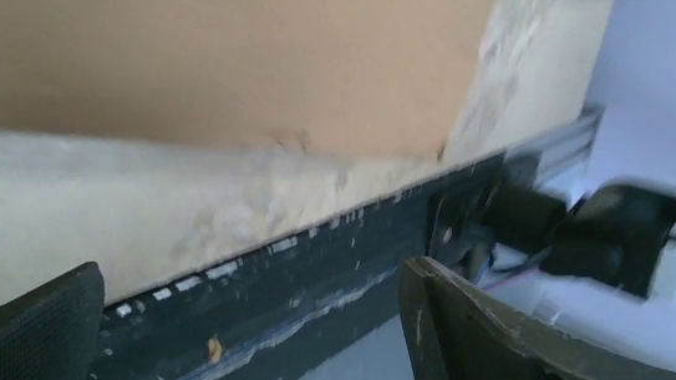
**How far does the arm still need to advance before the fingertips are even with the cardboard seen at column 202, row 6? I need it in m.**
around 0.054 meters

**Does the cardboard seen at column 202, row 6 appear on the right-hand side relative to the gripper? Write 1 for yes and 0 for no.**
0

